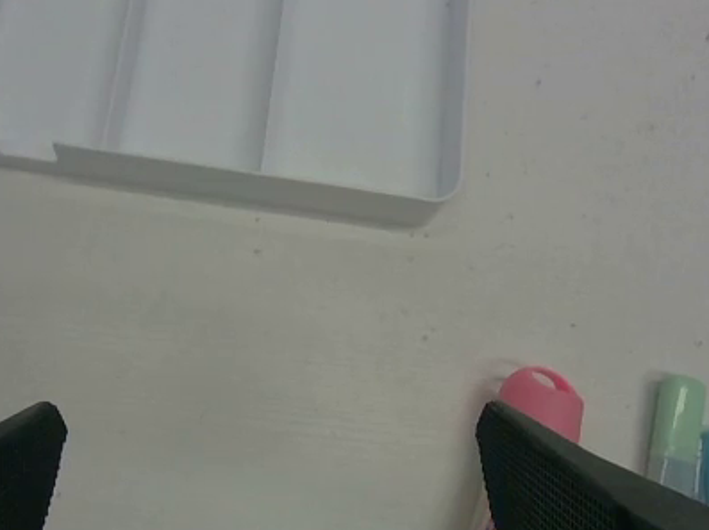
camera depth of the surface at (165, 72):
15.5 inches
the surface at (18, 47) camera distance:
15.0 inches
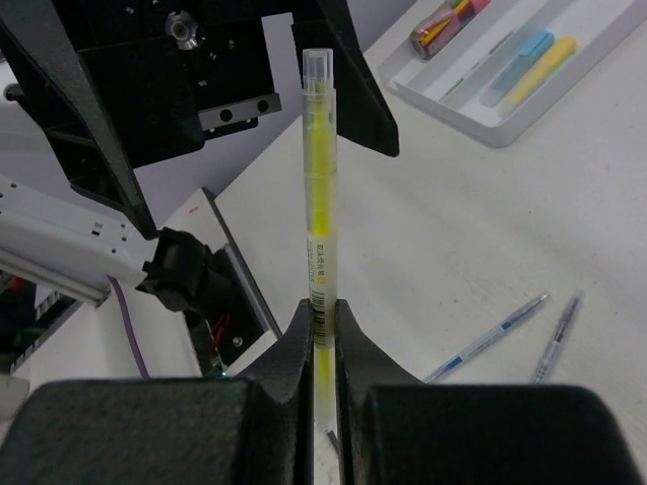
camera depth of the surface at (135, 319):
28.1 inches
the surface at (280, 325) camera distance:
20.8 inches
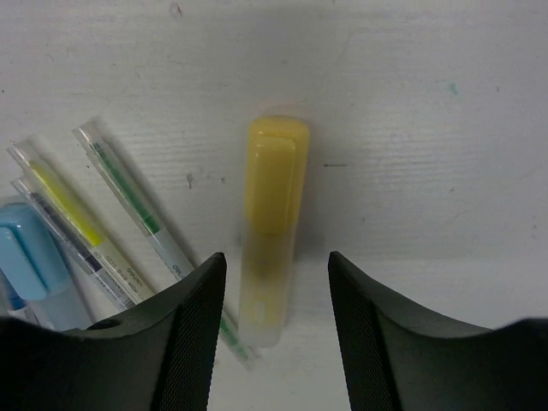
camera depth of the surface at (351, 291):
3.9 inches
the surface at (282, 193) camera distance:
5.2 inches
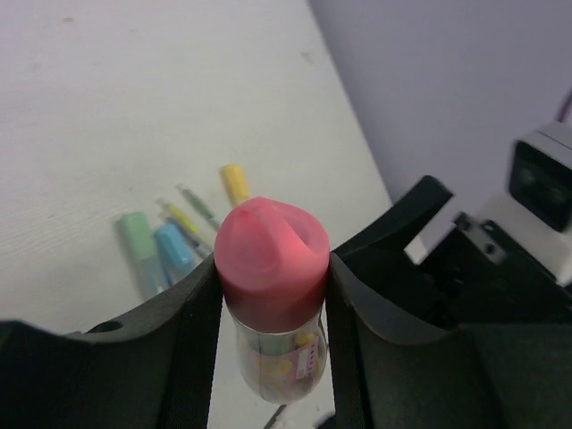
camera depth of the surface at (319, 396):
18.8 inches
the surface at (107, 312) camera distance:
12.1 inches
